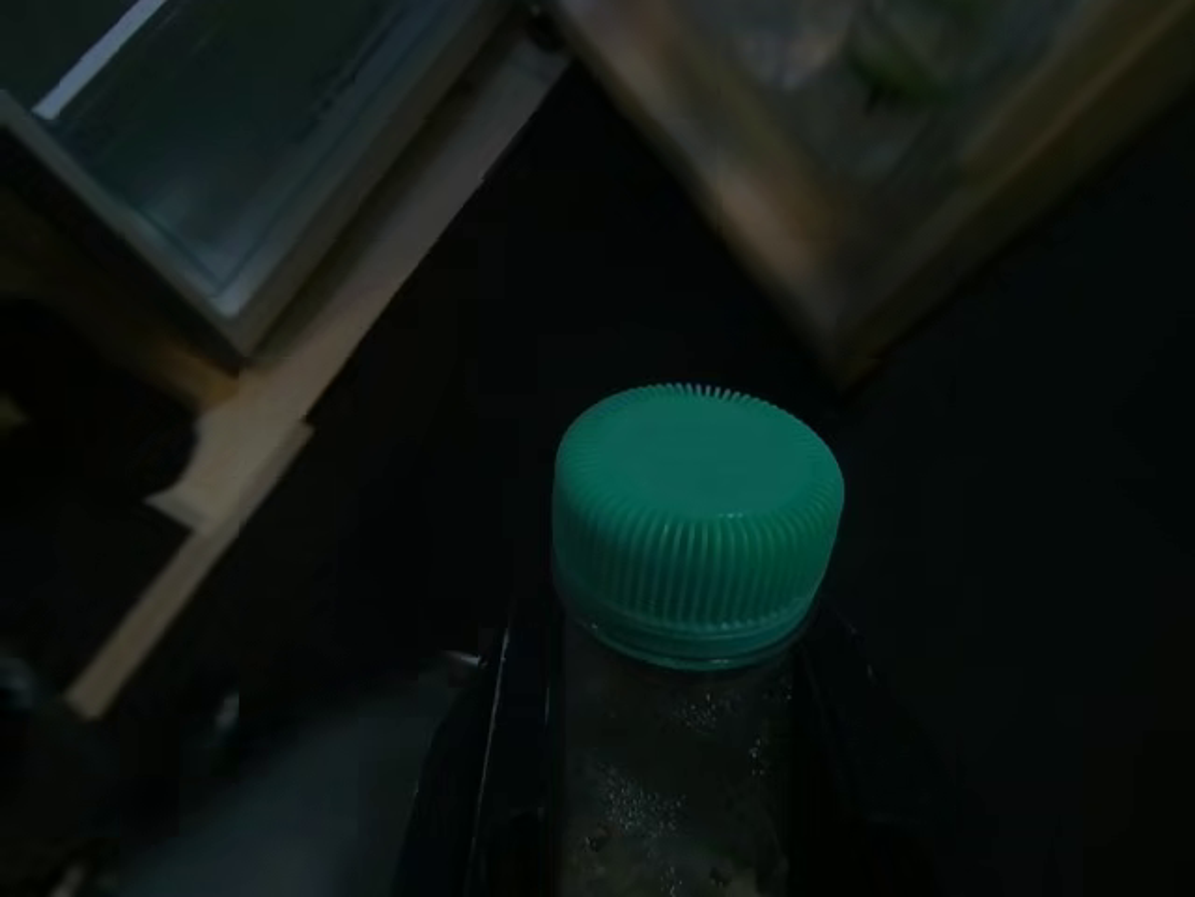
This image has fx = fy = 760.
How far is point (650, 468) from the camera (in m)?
0.072
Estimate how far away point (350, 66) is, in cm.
64.2
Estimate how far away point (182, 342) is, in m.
0.657
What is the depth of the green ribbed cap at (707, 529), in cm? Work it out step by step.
True size ≈ 2.7 cm
Edges: (554, 499), (828, 554)
Size in pixels = √((828 − 554)² + (554 − 499)²) = 279 px
Distance from the camera = focal length × true size ÷ size in pixels = 760 × 2.7 ÷ 279 = 7.4 cm
